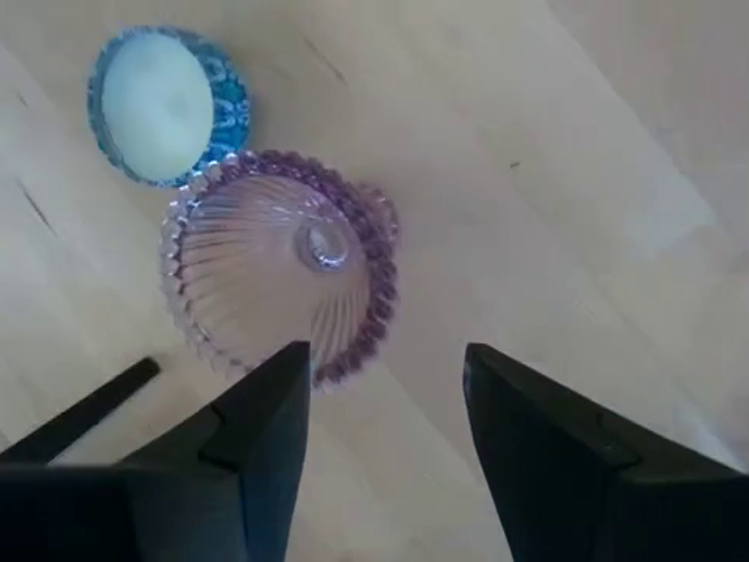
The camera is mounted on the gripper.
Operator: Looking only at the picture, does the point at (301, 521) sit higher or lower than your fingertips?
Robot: The point at (301, 521) is lower in the picture.
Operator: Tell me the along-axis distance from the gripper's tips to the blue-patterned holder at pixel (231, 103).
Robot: I'd say 4.3 in.
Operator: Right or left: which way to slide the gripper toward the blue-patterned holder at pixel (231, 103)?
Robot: I'm going with left.
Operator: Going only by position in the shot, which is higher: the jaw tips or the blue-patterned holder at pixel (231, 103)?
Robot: In the shot, the blue-patterned holder at pixel (231, 103) appears higher than the jaw tips.
